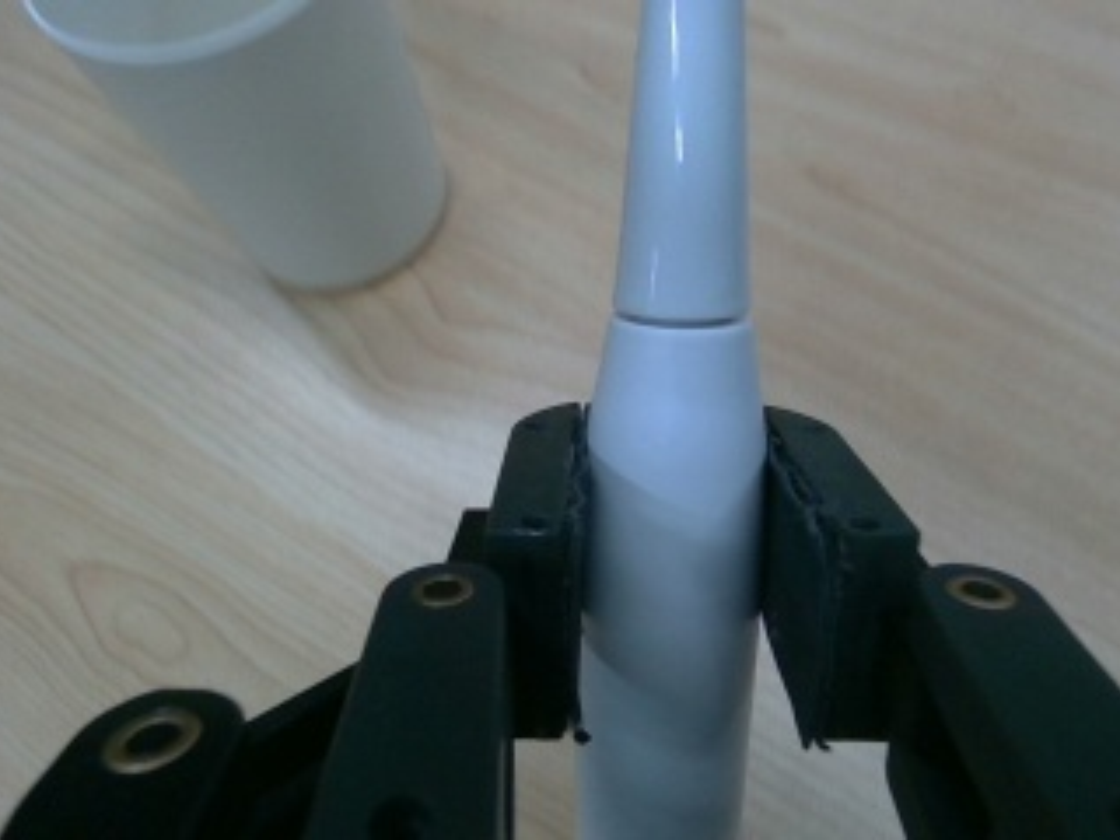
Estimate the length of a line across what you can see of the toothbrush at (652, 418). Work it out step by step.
Real size ≈ 2.0 cm
Edges: (589, 417), (761, 422)
Size in pixels = √((761 − 589)² + (422 − 417)²) = 172 px
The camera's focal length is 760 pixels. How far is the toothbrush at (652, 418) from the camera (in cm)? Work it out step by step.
Distance from the camera = focal length × real size / size in pixels = 760 × 2.0 / 172 = 8.8 cm
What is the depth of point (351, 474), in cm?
22.0
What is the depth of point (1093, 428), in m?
0.21
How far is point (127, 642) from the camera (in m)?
0.20
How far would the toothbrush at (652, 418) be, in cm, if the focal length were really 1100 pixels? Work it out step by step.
Distance from the camera = focal length × real size / size in pixels = 1100 × 2.0 / 172 = 12.8 cm
